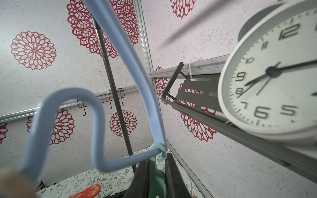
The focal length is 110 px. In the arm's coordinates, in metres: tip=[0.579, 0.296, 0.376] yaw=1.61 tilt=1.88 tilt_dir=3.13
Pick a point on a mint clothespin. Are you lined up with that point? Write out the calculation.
Mint clothespin: pixel (156, 179)
Spot straight below the gripper: (157, 160)
Error right in the image ~ 0.001 m
Error up in the image ~ -0.027 m
Image right, in the arm's axes = (cos(yaw), sin(yaw)) = (cos(1.61), sin(1.61)) = (-0.039, 0.999)
Image up, in the arm's axes = (-sin(yaw), cos(yaw)) = (-0.999, -0.039)
Move = error right * image right + error up * image up = 0.001 * (-0.039, 0.999) + (-0.027) * (-0.999, -0.039) = (0.027, 0.002) m
New position = tip + move = (0.579, 0.296) + (0.027, 0.002) = (0.606, 0.298) m
Distance to move = sqrt(0.027**2 + 0.002**2) = 0.027 m
Lined up (within 0.02 m)? 0.027 >= 0.02, so no
